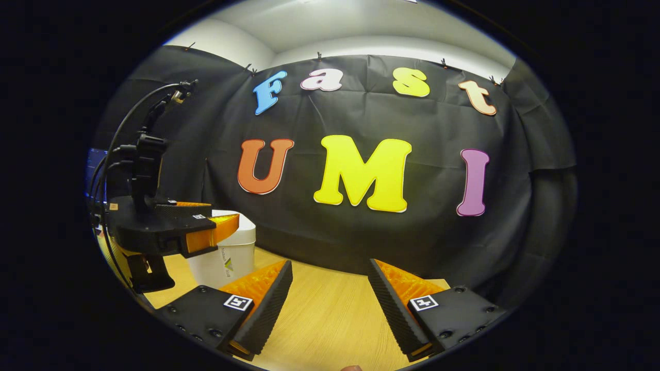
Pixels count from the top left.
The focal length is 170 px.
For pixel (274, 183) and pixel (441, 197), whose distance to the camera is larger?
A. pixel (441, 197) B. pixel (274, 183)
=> B.
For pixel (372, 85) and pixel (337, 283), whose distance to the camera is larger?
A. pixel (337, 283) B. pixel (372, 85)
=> B.
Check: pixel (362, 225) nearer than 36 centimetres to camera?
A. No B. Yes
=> A.
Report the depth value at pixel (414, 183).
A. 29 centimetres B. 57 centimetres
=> B.
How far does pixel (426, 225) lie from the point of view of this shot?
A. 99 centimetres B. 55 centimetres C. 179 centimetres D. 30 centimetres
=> B.
